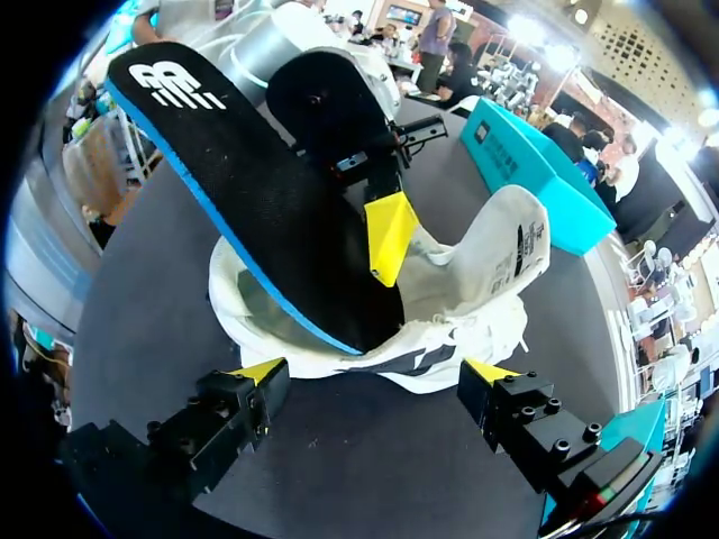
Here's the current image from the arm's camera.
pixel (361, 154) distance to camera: 14.0 centimetres
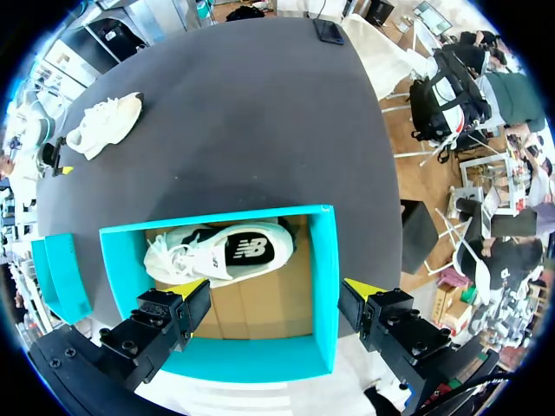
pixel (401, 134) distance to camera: 115.2 centimetres
